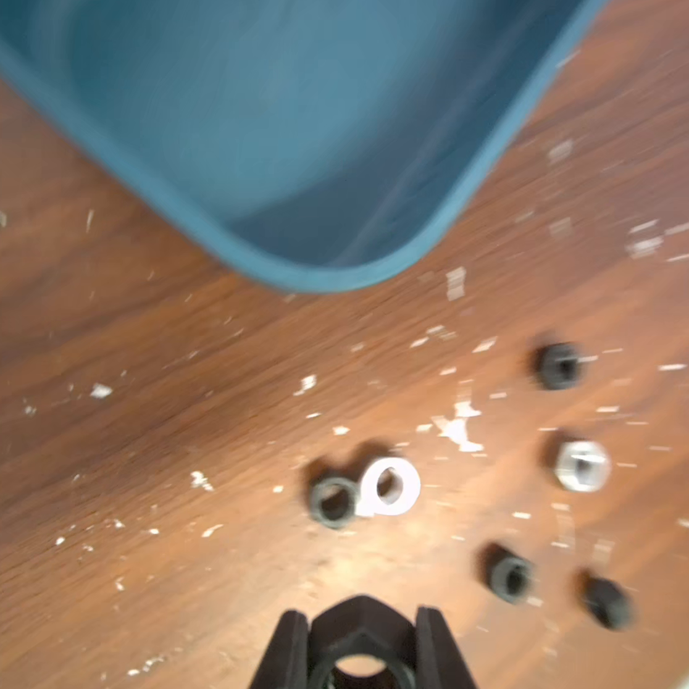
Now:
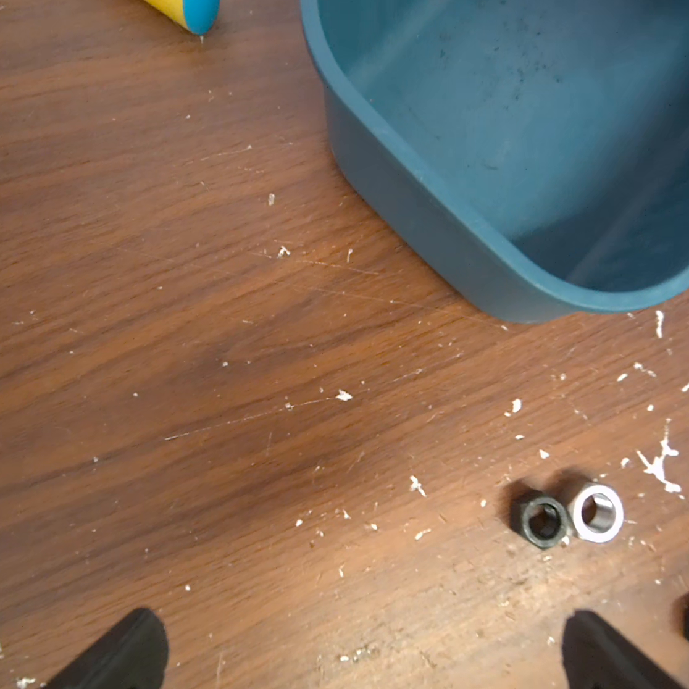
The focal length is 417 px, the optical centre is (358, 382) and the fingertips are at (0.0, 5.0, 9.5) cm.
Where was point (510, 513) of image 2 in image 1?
[306, 496]
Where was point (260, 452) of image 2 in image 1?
out of view
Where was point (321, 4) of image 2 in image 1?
out of view
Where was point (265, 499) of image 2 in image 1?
[12, 521]
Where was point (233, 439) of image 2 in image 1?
out of view
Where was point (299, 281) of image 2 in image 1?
[24, 257]
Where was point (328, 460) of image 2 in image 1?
[89, 466]
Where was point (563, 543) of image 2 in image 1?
[364, 517]
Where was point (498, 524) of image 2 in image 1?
[296, 508]
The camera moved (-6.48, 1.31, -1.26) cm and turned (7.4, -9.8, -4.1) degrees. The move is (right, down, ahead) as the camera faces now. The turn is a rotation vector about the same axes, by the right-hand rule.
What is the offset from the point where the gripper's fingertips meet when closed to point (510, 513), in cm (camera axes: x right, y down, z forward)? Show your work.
Match in image 1: (306, 496)
Lens distortion: small
With the camera's turn undone = (306, 496) rotated by (-7.4, 9.8, 4.1) degrees = (367, 554)
Parallax in x = 367 - 510 = -143 px
Pixels from centre = 367 - 358 = 9 px
Depth = (focal length * move right - pixels from centre * move ahead) / parallax = (417 * (-6.48) - 9 * (-1.26)) / (-143) = (-2702.16 - (-11.34)) / (-143) = -2690.82 / (-143) = 18.8 cm
Right of the camera ~ 6.8 cm
Down from the camera ~ 5.5 cm
From the fingertips = (right, down, depth) - fingertips = (6.8, 5.5, 18.8) - (0.0, 5.0, 9.5) = (6.8, 0.5, 9.3) cm
Would the fingertips close on that exact spot? no
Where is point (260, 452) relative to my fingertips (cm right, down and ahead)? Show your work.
Match in image 1: out of view, so can't triangulate
Estimated depth ~ 18.1 cm
Right of the camera ~ -4.2 cm
Down from the camera ~ 2.8 cm
From the fingertips = (right, down, depth) - fingertips = (-4.2, 2.8, 18.1) - (0.0, 5.0, 9.5) = (-4.2, -2.2, 8.6) cm
Would the fingertips close on that exact spot? no
